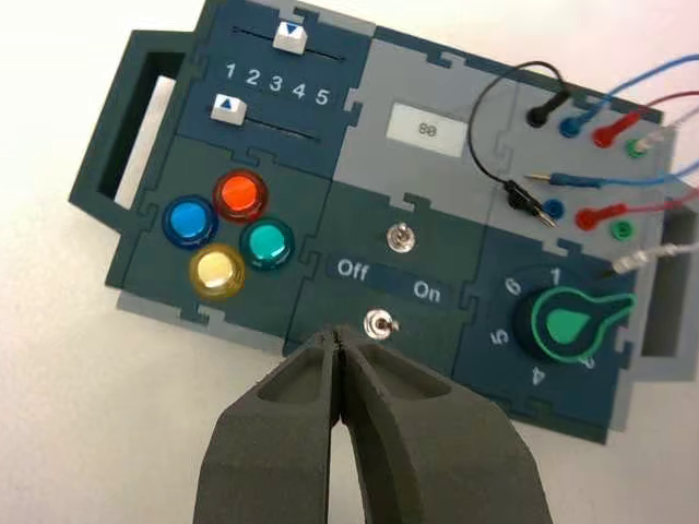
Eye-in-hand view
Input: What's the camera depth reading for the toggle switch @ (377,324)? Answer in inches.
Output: 10.9
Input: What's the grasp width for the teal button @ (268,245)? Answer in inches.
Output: 1.2
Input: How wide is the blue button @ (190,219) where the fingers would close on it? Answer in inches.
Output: 1.2
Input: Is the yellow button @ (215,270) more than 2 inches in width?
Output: no
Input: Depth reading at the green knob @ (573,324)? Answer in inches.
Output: 10.4
